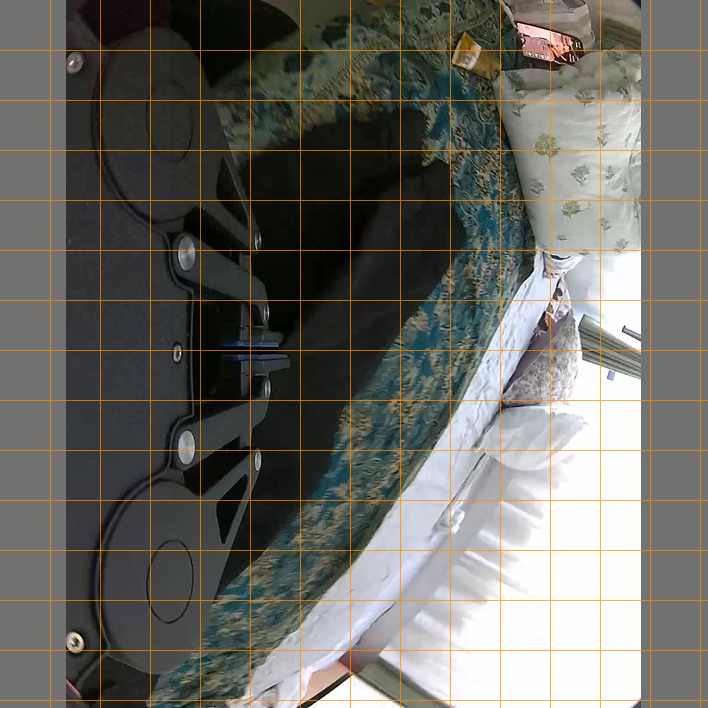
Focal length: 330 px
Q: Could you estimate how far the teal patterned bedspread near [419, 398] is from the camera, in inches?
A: 20.0
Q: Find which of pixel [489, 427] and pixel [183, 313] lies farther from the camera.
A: pixel [489, 427]
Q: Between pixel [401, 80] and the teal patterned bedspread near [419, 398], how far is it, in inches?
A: 17.0
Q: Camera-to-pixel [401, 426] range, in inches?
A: 19.7
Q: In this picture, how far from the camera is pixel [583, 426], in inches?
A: 35.8
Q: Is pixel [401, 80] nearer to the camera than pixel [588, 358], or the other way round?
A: pixel [401, 80]
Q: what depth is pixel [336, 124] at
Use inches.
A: 8.1
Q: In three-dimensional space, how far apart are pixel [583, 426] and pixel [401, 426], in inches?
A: 31.9
